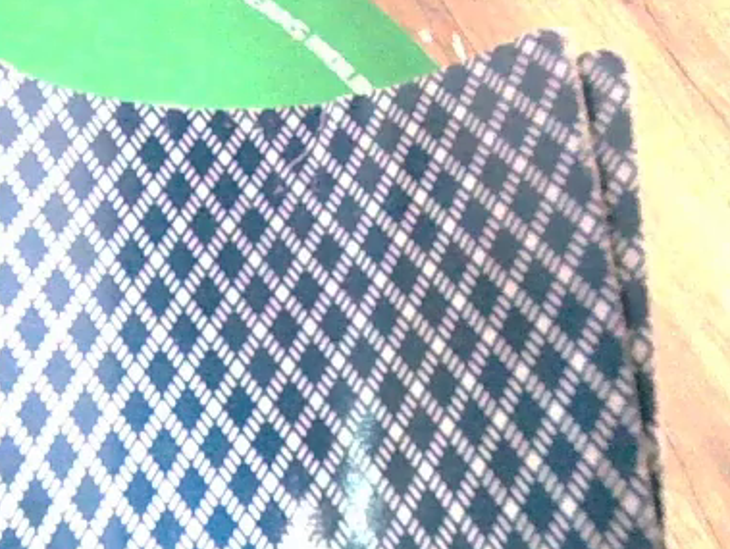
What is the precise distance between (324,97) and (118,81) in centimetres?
9.7

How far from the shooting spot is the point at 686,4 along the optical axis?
515mm

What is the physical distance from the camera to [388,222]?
63mm

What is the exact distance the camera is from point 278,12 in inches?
14.65

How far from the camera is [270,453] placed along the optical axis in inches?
2.25

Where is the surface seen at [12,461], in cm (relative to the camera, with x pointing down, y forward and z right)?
(1.3, 5.1, -2.5)

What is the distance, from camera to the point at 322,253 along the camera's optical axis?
0.062m

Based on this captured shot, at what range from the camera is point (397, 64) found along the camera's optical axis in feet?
1.275

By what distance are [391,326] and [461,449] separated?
11 millimetres

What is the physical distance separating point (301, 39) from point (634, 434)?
1.128ft

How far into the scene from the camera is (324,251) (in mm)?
63

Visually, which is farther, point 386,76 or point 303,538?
point 386,76

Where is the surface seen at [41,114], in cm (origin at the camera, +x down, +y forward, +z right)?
(-1.3, 5.8, -2.6)

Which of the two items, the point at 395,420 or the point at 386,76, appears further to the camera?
the point at 386,76

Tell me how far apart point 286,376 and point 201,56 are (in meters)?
0.313

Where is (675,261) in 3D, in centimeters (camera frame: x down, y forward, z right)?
(-0.7, 41.2, 15.9)

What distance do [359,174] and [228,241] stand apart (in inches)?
0.49

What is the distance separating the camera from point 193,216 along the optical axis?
6.2cm

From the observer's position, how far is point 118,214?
60mm
